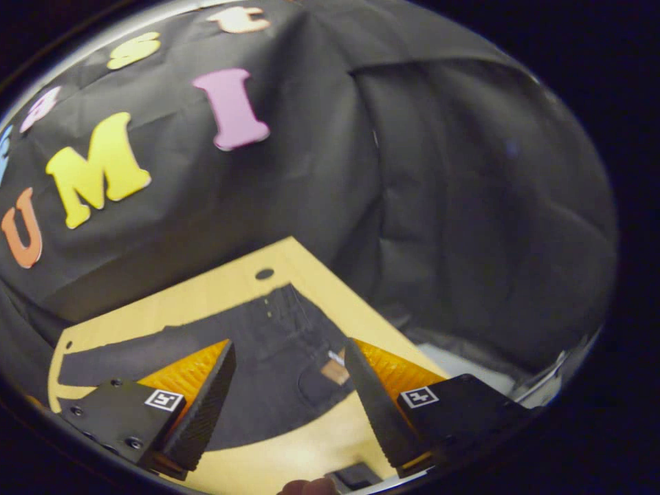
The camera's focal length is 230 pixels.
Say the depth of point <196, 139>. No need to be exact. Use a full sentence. From the viewpoint of this photo, point <196, 139> is 44 cm away.
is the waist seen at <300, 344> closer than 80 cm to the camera Yes
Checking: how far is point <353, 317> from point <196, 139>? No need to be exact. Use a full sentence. The segment joining point <353, 317> and point <196, 139> has a length of 61 cm.
